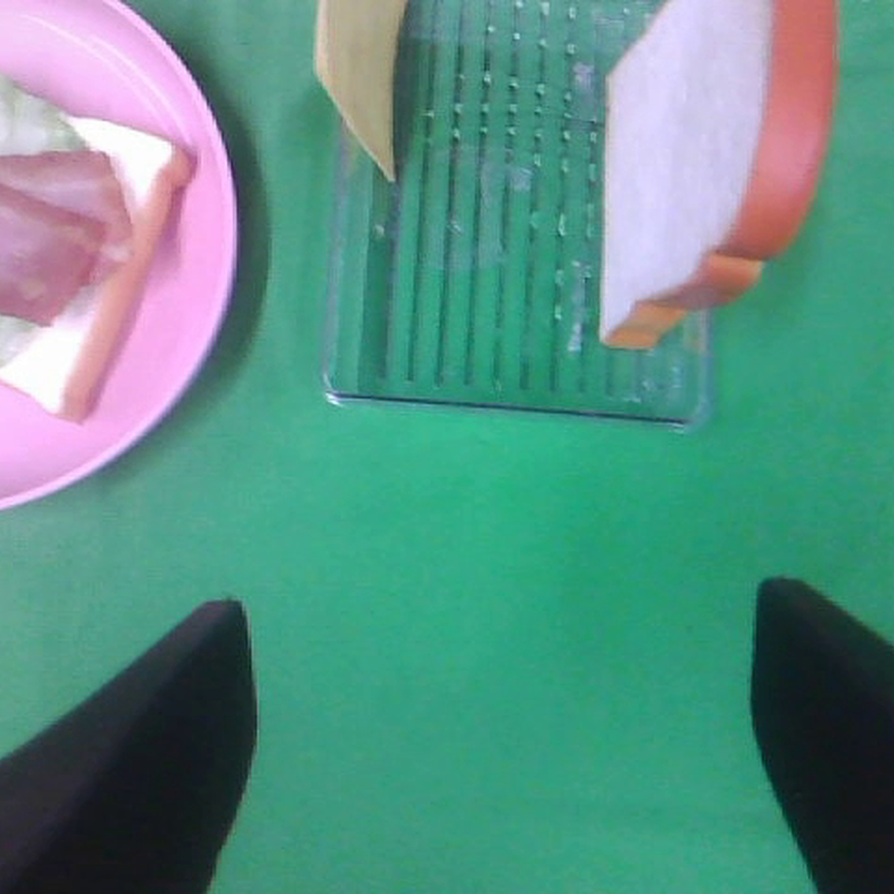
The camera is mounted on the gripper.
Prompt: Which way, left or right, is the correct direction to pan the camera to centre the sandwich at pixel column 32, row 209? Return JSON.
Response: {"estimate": "left"}

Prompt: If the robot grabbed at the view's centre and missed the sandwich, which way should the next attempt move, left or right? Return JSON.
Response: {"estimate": "left"}

